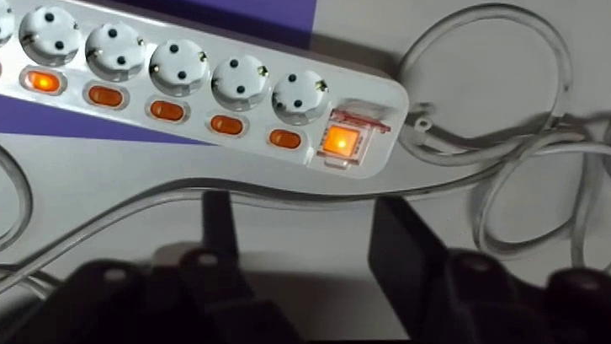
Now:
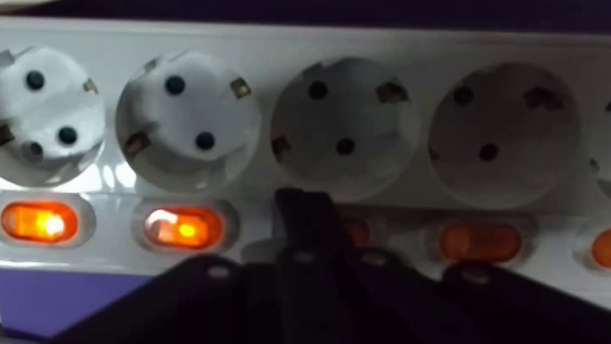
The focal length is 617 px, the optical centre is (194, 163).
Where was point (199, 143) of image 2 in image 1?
[56, 45]
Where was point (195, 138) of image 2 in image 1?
[55, 43]
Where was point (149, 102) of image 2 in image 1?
[36, 22]
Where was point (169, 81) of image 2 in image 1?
[46, 15]
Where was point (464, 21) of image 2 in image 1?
[190, 14]
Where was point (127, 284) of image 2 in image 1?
[12, 103]
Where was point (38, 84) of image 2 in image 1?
out of view
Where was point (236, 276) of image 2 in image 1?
on the gripper
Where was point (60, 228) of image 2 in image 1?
out of view
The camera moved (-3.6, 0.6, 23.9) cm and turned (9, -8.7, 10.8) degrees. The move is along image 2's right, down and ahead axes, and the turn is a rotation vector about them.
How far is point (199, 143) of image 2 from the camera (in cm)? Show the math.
Same point in image 1: (56, 45)
Lens distortion: small
With the camera's turn undone = (56, 45) rotated by (-9, 8.7, -10.8) degrees = (143, 163)
Disparity in x = 143 - 199 = -56 px
Pixels from centre = 143 - 194 = -51 px
Depth = (focal length * move right - pixels from centre * move ahead) / disparity = (617 * (-3.6) - (-51) * 23.9) / (-56) = (-2221.2 - (-1218.9)) / (-56) = -1002.3 / (-56) = 17.9 cm
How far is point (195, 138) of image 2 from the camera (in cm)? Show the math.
Same point in image 1: (55, 43)
Lens distortion: small
With the camera's turn undone = (55, 43) rotated by (-9, 8.7, -10.8) degrees = (142, 161)
Disparity in x = 142 - 195 = -53 px
Pixels from centre = 142 - 194 = -52 px
Depth = (focal length * move right - pixels from centre * move ahead) / disparity = (617 * (-3.6) - (-52) * 23.9) / (-53) = (-2221.2 - (-1242.8)) / (-53) = -978.4 / (-53) = 18.5 cm
